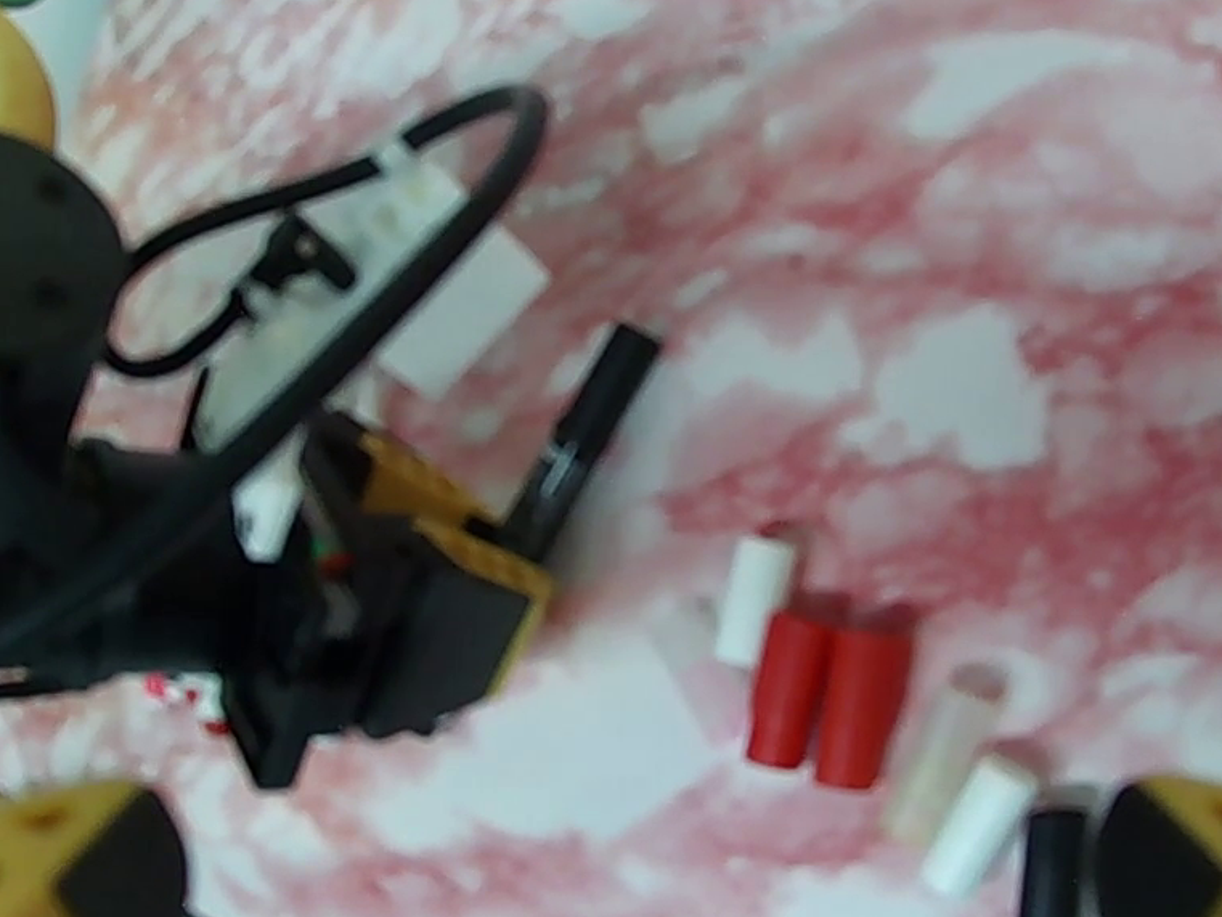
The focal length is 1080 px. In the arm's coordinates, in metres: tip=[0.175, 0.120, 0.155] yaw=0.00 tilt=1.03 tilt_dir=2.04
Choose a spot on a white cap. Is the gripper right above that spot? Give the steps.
White cap: at (999, 792)
Where the gripper would land: (1083, 787)
Gap right in the image ≈ -0.016 m
Gap up in the image ≈ 0.001 m
Image right, in the arm's axes = (cos(yaw), sin(yaw)) = (cos(0.00), sin(0.00)) = (1.000, 0.000)
Image up, in the arm's axes = (-sin(yaw), cos(yaw)) = (0.000, 1.000)
Move = gap right * image right + gap up * image up = -0.016 * (1.000, 0.000) + 0.001 * (0.000, 1.000) = (-0.016, 0.001) m
New position = tip + move = (0.175, 0.120) + (-0.016, 0.001) = (0.159, 0.121) m
Distance to move = sqrt((-0.016)^2 + 0.001^2) = 0.016 m
Lined up (within 0.02 m)? 0.016 < 0.02, so yes
